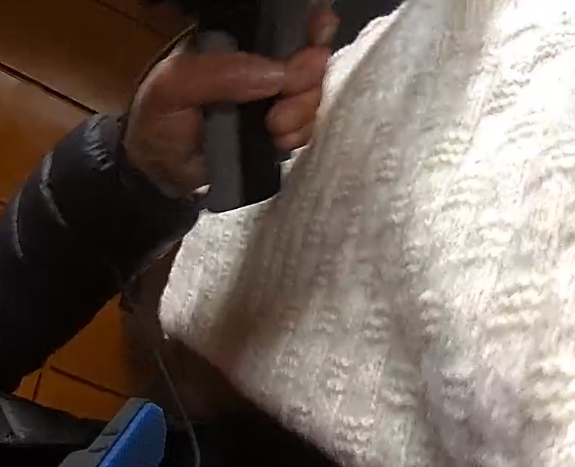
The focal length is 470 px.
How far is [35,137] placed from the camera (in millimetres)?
1365

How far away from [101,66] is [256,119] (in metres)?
1.504

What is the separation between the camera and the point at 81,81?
4.704 feet

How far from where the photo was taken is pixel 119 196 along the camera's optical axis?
0.249 meters

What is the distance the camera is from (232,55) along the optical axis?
19.5 cm

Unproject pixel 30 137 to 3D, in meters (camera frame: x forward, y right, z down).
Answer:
(1.357, -0.860, -0.321)

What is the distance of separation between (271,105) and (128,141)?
0.080 m

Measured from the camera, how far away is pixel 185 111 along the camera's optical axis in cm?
20.9

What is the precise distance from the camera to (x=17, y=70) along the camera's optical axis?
135.8cm

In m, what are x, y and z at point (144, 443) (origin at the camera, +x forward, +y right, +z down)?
(0.101, -0.036, 0.050)

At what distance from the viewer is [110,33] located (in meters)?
1.477

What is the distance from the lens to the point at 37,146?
4.471ft

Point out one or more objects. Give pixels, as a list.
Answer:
- dark quilted sleeve (1, 269)
